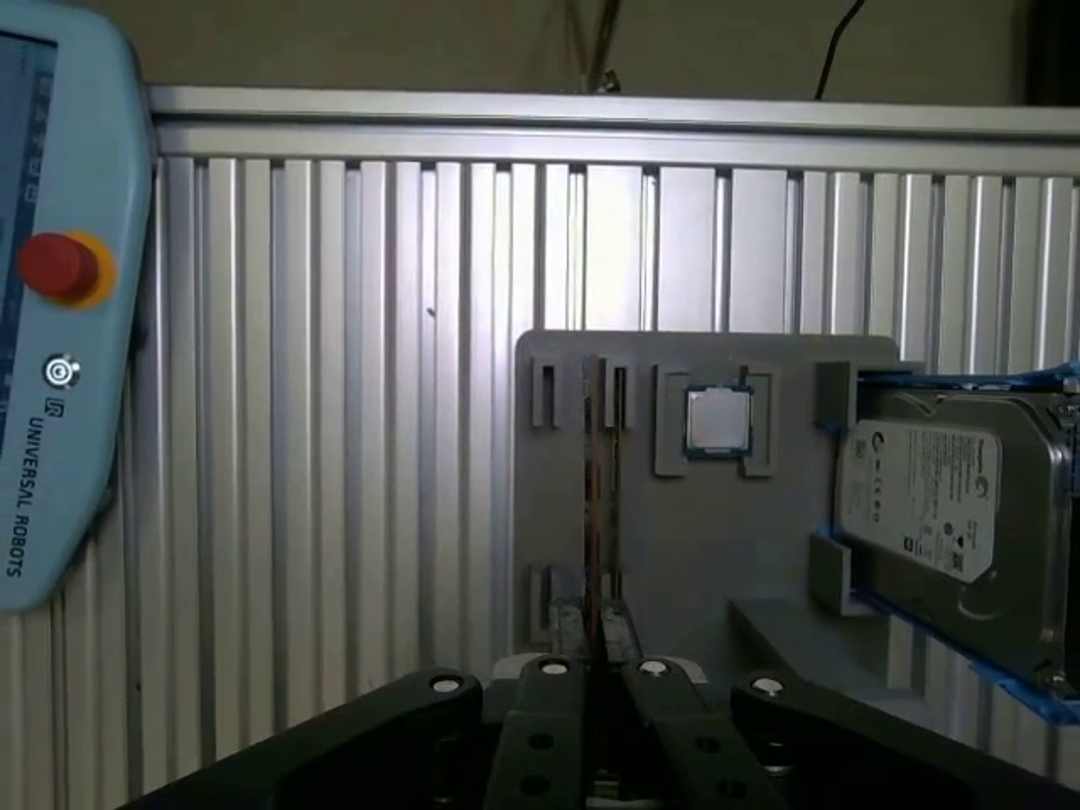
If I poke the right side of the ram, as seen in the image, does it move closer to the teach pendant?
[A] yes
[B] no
A
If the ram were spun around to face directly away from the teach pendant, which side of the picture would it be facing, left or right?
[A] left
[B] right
B
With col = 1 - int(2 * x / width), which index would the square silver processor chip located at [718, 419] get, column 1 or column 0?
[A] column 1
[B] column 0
B
